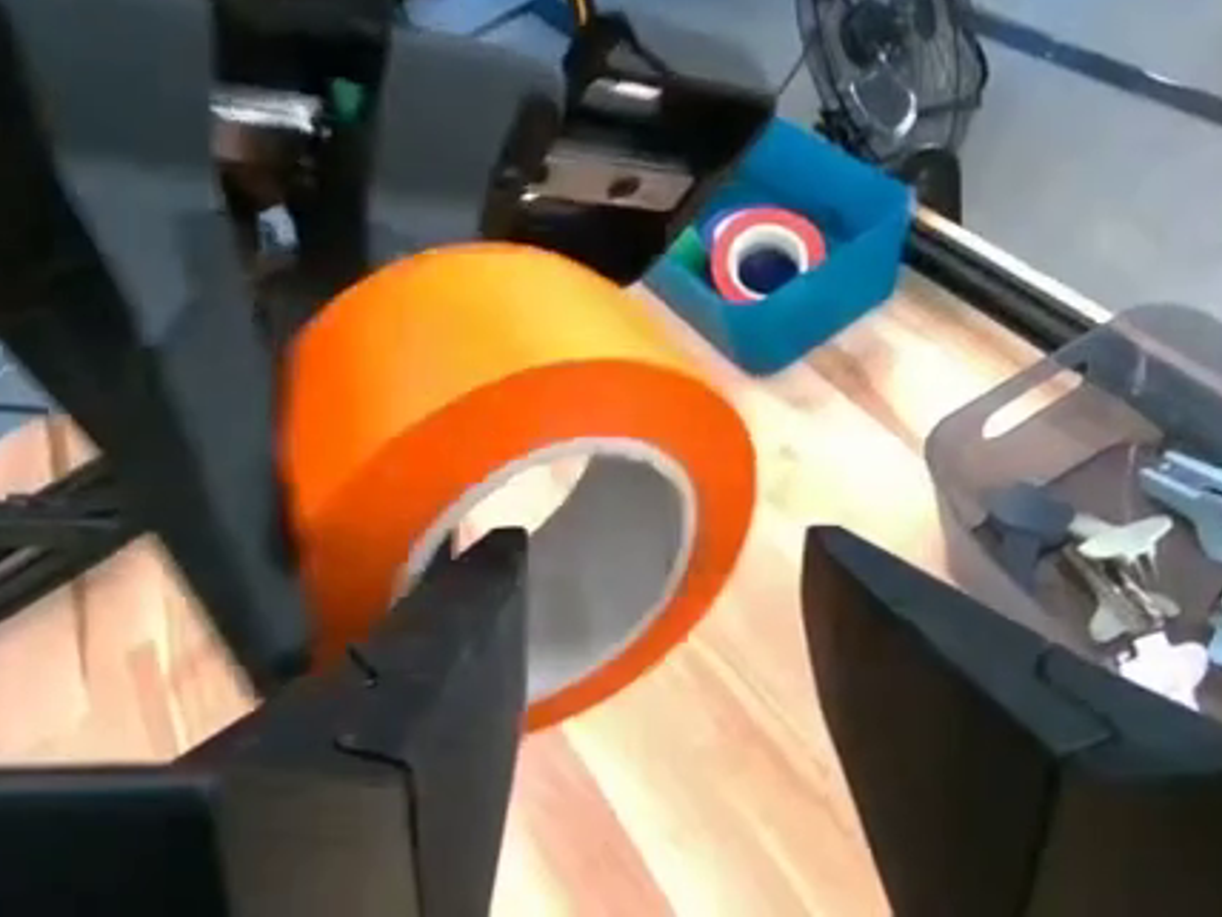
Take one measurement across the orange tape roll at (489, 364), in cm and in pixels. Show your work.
Physical size ≈ 5.6 cm
Edge pixels: (284, 408), (738, 553)
Size in the image = √((738 - 284)² + (553 - 408)²) = 477 px
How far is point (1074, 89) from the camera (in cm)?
199.3
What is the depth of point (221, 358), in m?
0.100
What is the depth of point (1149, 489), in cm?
42.3
